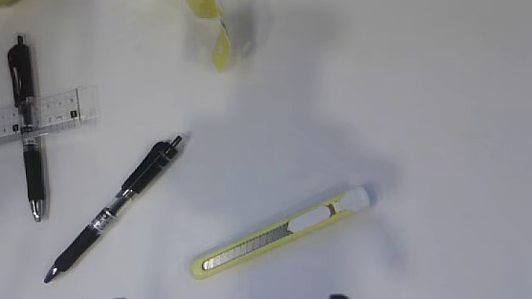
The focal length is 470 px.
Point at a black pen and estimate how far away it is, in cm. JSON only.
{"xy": [18, 57], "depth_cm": 36.7}
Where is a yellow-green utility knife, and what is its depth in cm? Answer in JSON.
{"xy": [339, 206], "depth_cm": 29.5}
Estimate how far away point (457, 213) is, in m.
0.29
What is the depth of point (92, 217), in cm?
35.2
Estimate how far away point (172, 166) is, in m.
0.34
